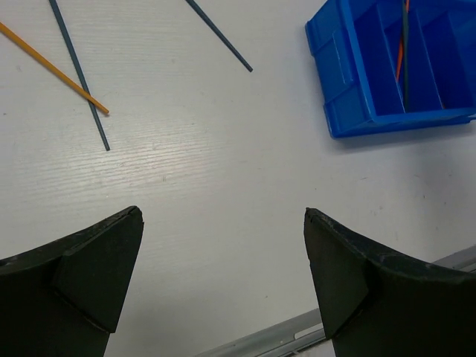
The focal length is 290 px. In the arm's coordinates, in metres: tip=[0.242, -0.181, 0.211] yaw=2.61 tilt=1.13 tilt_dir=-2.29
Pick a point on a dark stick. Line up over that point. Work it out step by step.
Dark stick: at (79, 73)
Going straight down, the gripper lands at: (162, 230)
Error right in the image ≈ -0.103 m
Error up in the image ≈ 0.171 m
Image right, in the arm's axes = (cos(yaw), sin(yaw)) = (cos(2.61), sin(2.61)) = (-0.862, 0.507)
Image up, in the arm's axes = (-sin(yaw), cos(yaw)) = (-0.507, -0.862)
Move = error right * image right + error up * image up = -0.103 * (-0.862, 0.507) + 0.171 * (-0.507, -0.862) = (0.002, -0.200) m
Goal = tip + move = (0.242, -0.181) + (0.002, -0.200) = (0.244, -0.381) m
Length of the move = sqrt(0.002^2 + (-0.200)^2) = 0.200 m
Lined up before moving (within 0.02 m)? 0.200 >= 0.02, so no
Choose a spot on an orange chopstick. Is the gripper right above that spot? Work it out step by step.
Orange chopstick: at (56, 71)
Going straight down, the gripper lands at: (162, 230)
Error right in the image ≈ -0.124 m
Error up in the image ≈ 0.167 m
Image right, in the arm's axes = (cos(yaw), sin(yaw)) = (cos(2.61), sin(2.61)) = (-0.862, 0.507)
Image up, in the arm's axes = (-sin(yaw), cos(yaw)) = (-0.507, -0.862)
Move = error right * image right + error up * image up = -0.124 * (-0.862, 0.507) + 0.167 * (-0.507, -0.862) = (0.022, -0.207) m
Goal = tip + move = (0.242, -0.181) + (0.022, -0.207) = (0.264, -0.388) m
Length of the move = sqrt(0.022^2 + (-0.207)^2) = 0.208 m
Lined up (within 0.02 m)? 0.208 >= 0.02, so no
